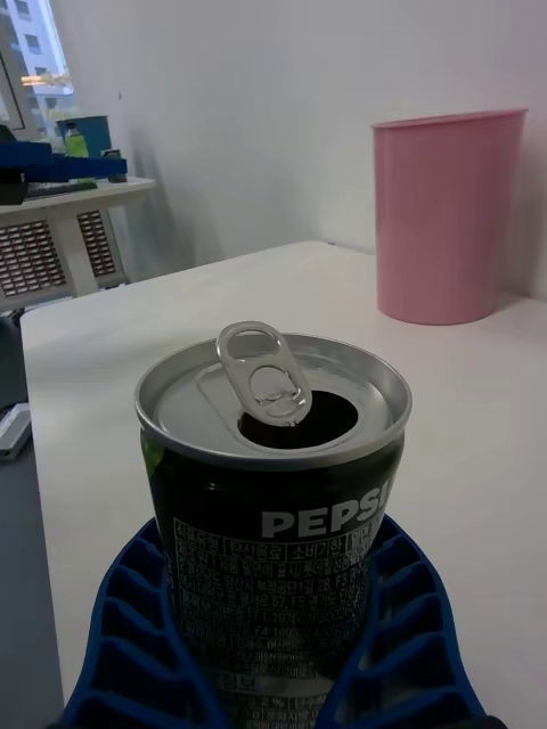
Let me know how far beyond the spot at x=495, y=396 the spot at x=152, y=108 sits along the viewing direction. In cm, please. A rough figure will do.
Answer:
126 cm
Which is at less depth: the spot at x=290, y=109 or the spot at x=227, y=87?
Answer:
the spot at x=290, y=109
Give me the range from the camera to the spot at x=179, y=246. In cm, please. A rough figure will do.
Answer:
194 cm
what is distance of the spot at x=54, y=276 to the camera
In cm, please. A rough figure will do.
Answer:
319 cm
